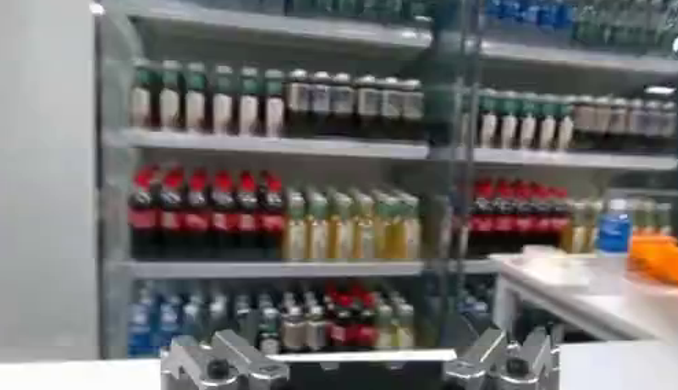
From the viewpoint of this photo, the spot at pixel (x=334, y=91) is 135.6 centimeters away.
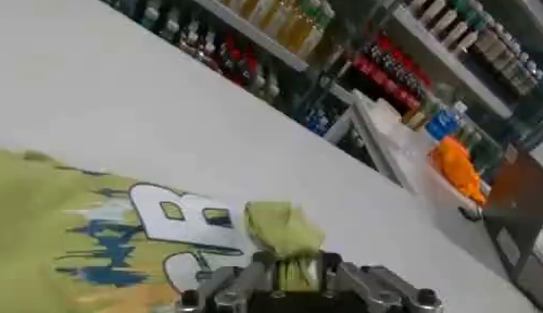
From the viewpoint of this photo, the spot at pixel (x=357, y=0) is 127.1 centimeters away.
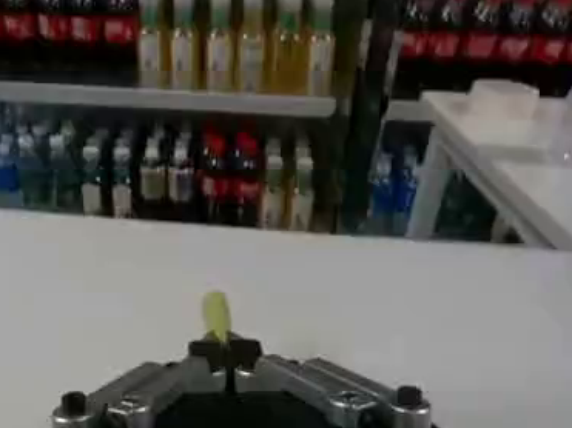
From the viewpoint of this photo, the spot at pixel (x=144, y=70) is 109.3 centimeters away.
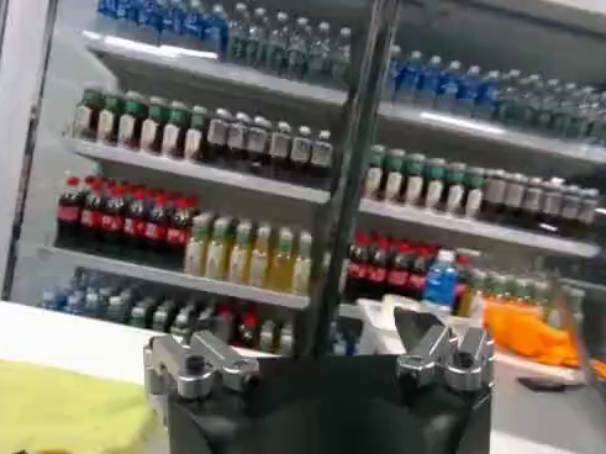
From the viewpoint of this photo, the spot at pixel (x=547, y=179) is 148.3 centimeters away.
